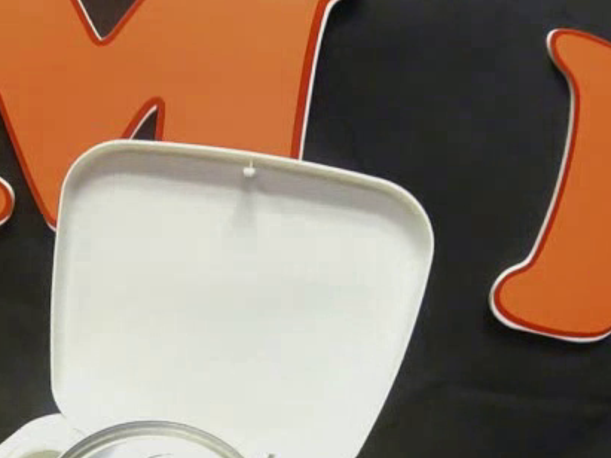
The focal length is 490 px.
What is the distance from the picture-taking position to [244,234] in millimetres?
225

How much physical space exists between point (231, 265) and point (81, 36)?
0.705ft

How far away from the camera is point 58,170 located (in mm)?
305

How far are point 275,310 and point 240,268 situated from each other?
0.029 metres

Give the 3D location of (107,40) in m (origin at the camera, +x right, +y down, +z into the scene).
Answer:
(-0.121, -0.153, 0.285)

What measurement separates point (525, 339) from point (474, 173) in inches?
6.65

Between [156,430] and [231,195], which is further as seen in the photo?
[231,195]

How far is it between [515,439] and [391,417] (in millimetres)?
156

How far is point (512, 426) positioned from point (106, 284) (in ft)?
1.354

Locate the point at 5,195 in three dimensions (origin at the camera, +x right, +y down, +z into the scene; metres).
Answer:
(-0.220, -0.037, 0.305)

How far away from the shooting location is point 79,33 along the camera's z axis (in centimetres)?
28.0

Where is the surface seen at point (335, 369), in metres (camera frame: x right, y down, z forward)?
(0.018, 0.079, 0.233)

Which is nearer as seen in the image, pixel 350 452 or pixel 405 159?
pixel 350 452

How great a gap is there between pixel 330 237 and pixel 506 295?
0.708ft

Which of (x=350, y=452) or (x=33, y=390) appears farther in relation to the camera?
(x=33, y=390)

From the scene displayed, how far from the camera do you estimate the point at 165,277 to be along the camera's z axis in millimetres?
225

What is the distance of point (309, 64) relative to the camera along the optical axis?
30.5 cm

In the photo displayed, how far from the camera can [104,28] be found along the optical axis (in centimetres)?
28.3

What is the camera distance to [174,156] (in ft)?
0.702

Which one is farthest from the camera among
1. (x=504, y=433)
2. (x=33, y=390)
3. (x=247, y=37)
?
(x=504, y=433)

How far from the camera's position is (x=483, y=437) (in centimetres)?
41.3

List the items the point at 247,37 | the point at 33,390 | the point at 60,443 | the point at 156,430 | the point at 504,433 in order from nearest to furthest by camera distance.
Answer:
the point at 156,430 → the point at 60,443 → the point at 247,37 → the point at 33,390 → the point at 504,433

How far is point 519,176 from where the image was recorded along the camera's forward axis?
341 millimetres
